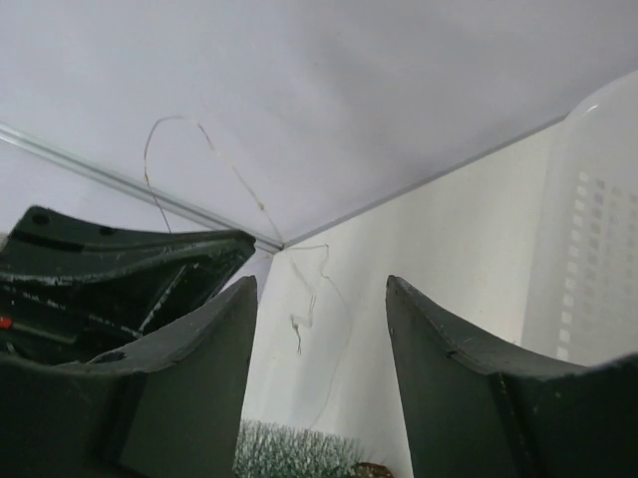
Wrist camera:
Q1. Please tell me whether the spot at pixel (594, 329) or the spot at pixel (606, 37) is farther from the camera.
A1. the spot at pixel (606, 37)

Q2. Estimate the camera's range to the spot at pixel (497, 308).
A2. 372 mm

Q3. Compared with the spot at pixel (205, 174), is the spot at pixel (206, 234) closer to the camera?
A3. yes

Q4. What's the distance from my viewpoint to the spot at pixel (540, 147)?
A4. 405 mm

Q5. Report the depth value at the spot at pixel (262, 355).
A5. 816 mm

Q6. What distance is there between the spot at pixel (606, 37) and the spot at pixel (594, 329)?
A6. 260 mm

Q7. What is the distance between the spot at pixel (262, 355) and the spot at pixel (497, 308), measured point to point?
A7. 560 mm

